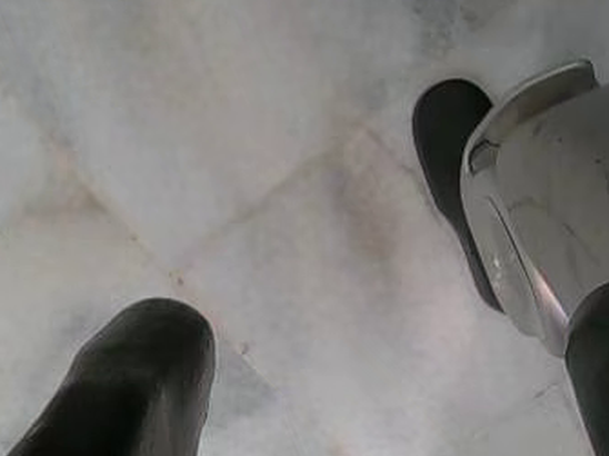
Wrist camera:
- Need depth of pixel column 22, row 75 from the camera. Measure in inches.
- Approx. 23.2 in
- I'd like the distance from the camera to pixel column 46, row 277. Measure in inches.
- Approx. 24.1 in
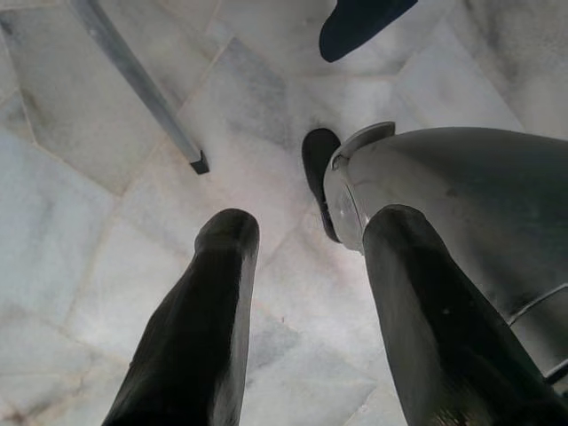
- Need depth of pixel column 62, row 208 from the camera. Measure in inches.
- Approx. 24.0 in
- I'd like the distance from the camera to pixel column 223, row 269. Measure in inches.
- Approx. 2.8 in
